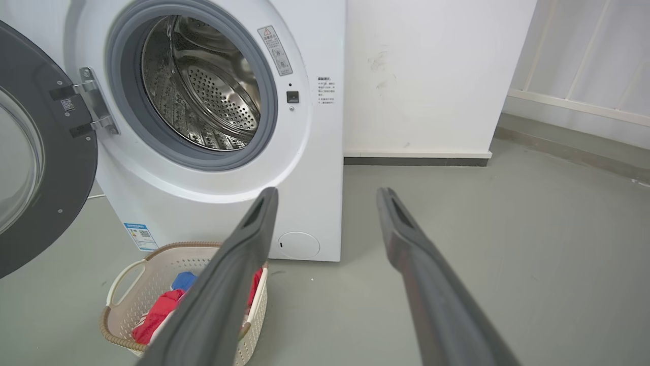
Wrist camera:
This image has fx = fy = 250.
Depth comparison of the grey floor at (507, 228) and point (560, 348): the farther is the grey floor at (507, 228).
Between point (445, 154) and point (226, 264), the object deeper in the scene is point (445, 154).
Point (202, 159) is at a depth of 0.572 m.
